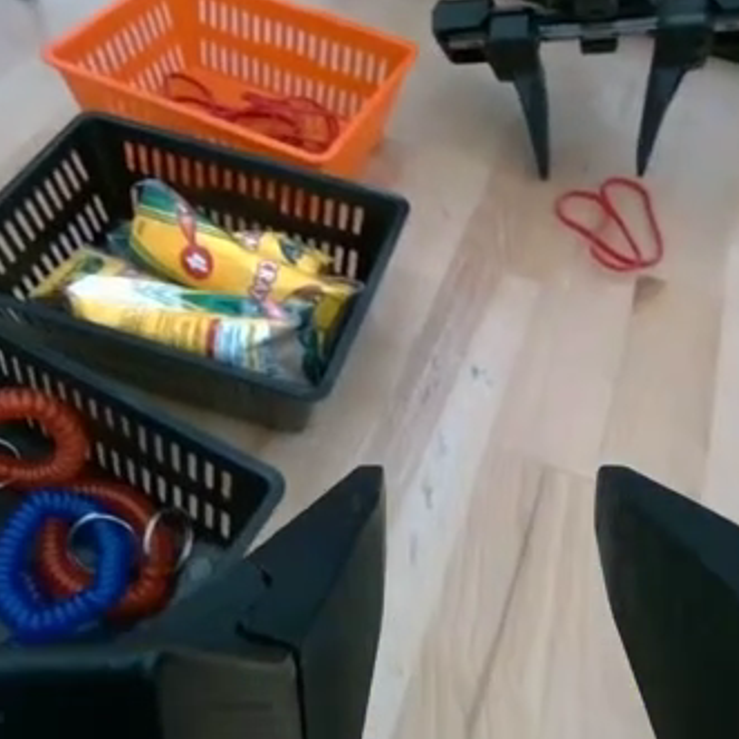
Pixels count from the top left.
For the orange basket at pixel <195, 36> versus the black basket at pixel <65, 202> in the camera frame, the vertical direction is up.
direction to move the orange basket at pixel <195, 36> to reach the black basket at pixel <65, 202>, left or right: left
